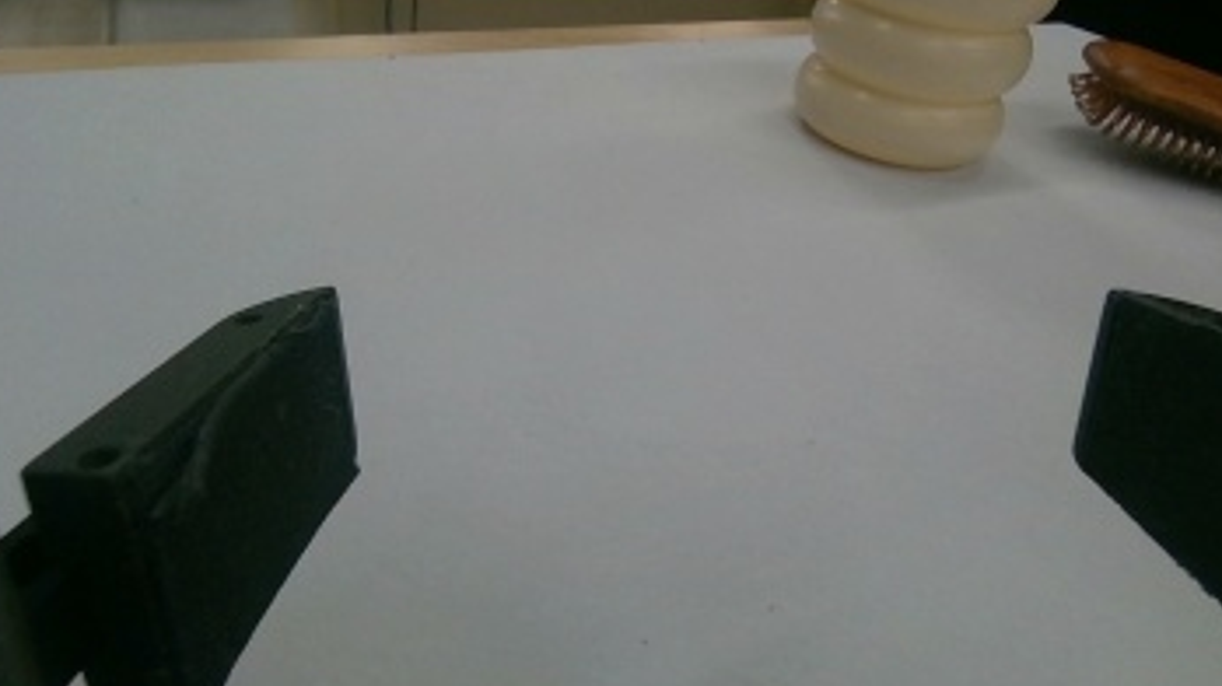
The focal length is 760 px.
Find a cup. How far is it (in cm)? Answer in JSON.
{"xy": [933, 33], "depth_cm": 32.5}
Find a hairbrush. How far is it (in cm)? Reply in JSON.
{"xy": [1209, 103], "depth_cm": 37.5}
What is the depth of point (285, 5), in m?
2.679
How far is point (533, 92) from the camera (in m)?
0.388
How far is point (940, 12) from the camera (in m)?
0.316
